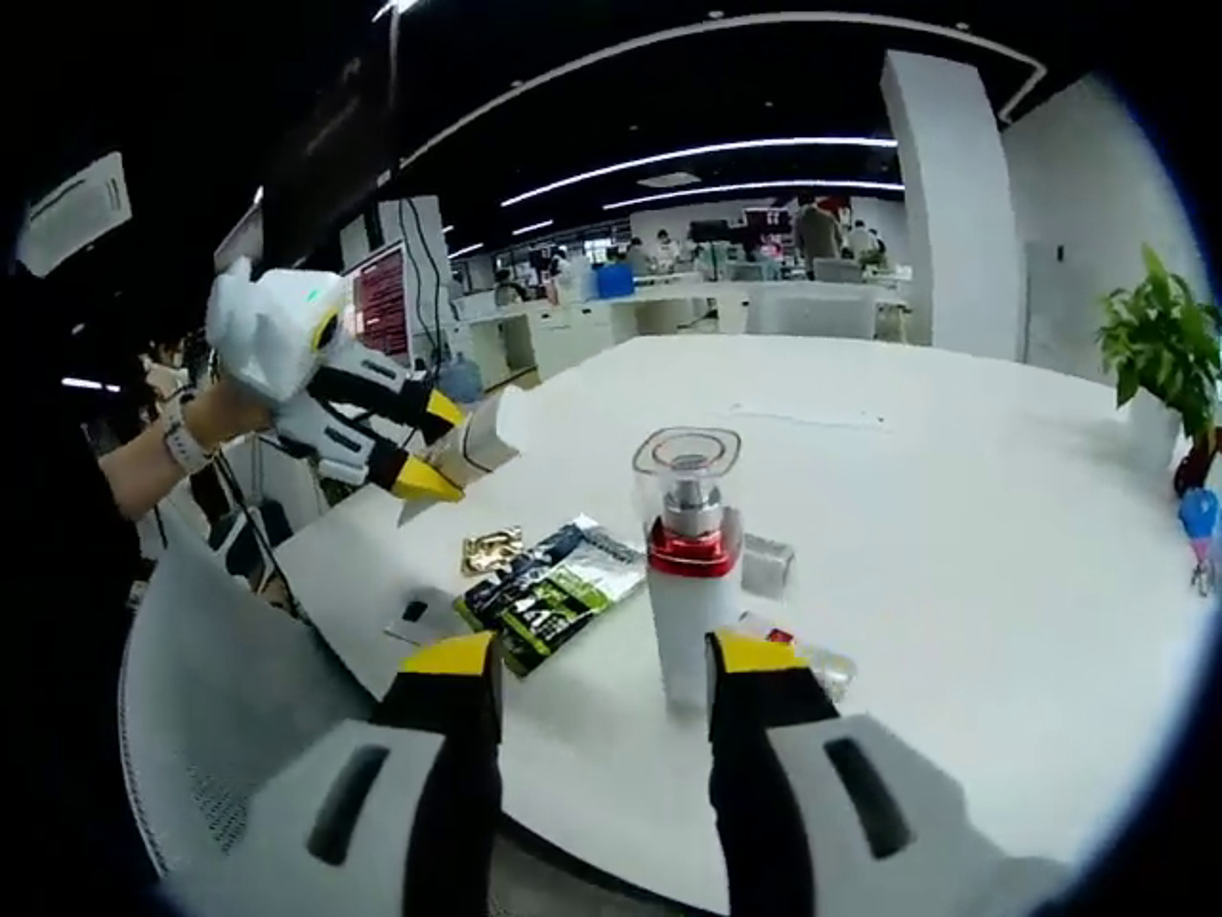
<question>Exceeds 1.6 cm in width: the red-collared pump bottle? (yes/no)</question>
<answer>Yes</answer>
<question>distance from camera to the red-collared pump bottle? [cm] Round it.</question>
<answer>14 cm</answer>
